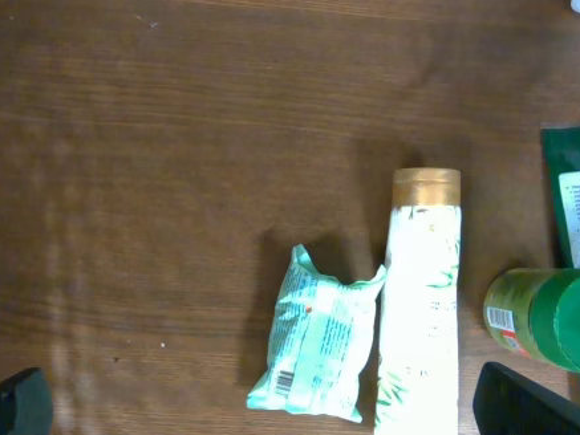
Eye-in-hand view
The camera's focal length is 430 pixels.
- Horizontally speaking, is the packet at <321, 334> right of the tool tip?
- yes
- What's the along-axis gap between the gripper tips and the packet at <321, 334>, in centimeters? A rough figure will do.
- 18 cm along the approach axis.
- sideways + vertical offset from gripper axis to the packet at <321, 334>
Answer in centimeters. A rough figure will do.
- Shift 4 cm to the right and 13 cm down.
